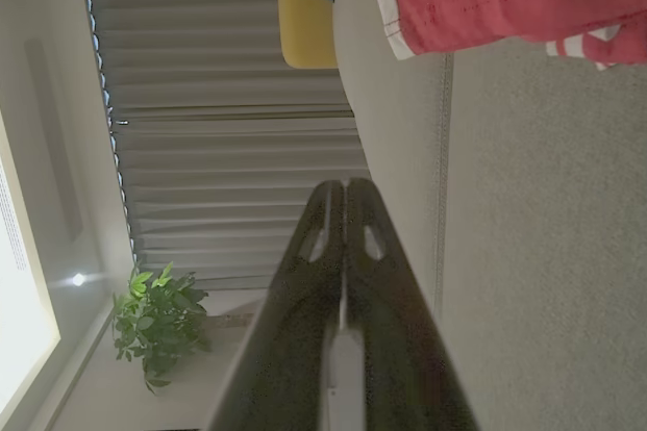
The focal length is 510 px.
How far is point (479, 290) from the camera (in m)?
0.348
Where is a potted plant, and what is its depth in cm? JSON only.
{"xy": [156, 309], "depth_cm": 357.1}
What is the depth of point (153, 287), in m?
3.713
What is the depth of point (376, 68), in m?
1.016
